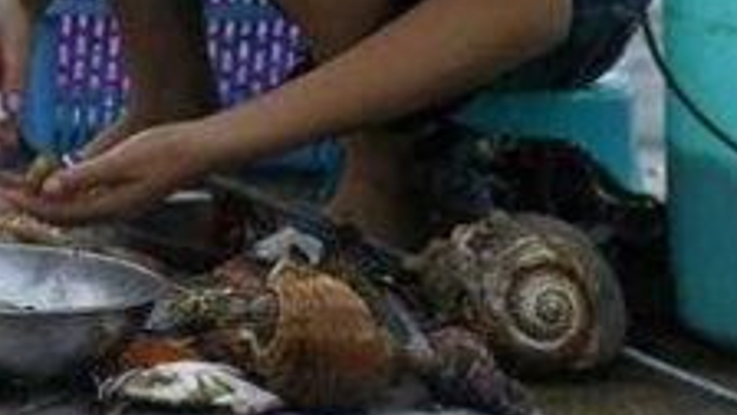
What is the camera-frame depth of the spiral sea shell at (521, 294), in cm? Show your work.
Edges: (423, 291), (624, 291)
Actual size parallel to the image plane ≈ 23.2 cm
Size in pixels = 624 - 423 = 201 px
Focal length ≈ 3300 px
Depth = focal length · actual size / size in pixels = 3300 · 23.2 / 201 = 380.9 cm
